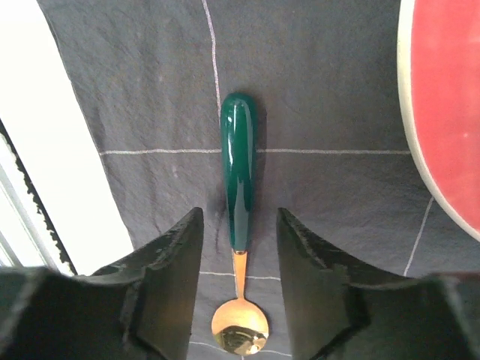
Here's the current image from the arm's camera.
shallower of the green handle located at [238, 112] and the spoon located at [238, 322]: the green handle
